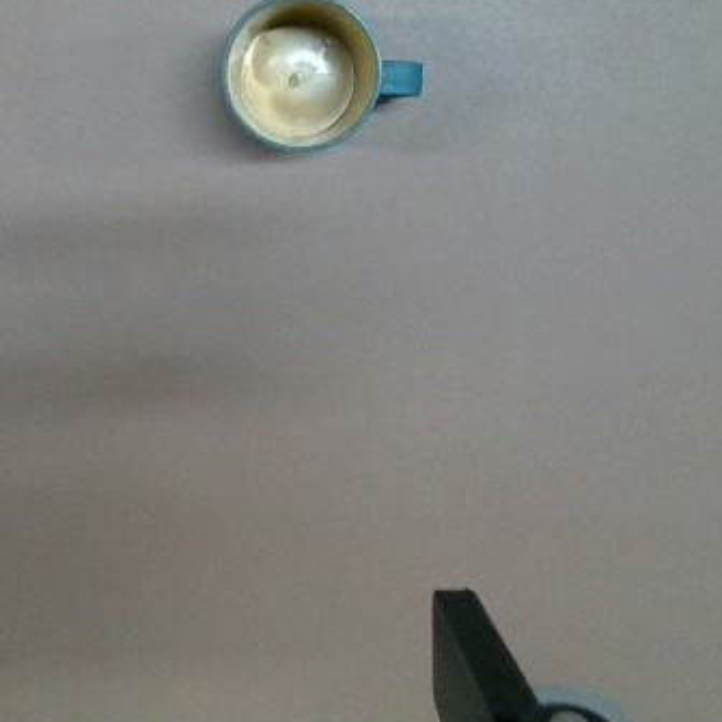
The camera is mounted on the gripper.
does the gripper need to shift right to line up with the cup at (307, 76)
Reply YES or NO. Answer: YES
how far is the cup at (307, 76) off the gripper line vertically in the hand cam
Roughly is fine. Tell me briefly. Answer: Roughly 16 cm up.
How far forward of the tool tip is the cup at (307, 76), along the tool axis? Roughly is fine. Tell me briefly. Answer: 37 cm more.
